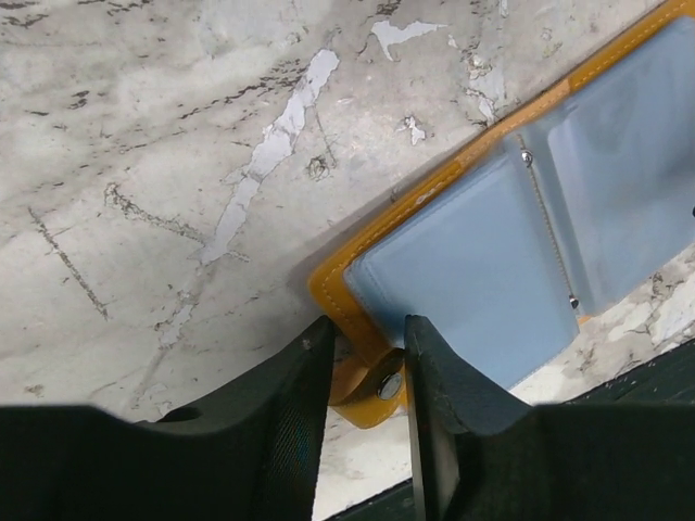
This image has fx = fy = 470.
| the spot at pixel (x=2, y=114) depth (m) | 0.103 |
| greater camera distance (the spot at pixel (x=45, y=152), the spot at pixel (x=100, y=321)) | spot at pixel (x=100, y=321) |
| camera-to-spot at pixel (x=144, y=314) distance (m) | 0.131 |
| the spot at pixel (x=501, y=230) range from camera (m) | 0.151 |
| the spot at pixel (x=11, y=121) or the spot at pixel (x=213, y=454) farther away | spot at pixel (x=11, y=121) |
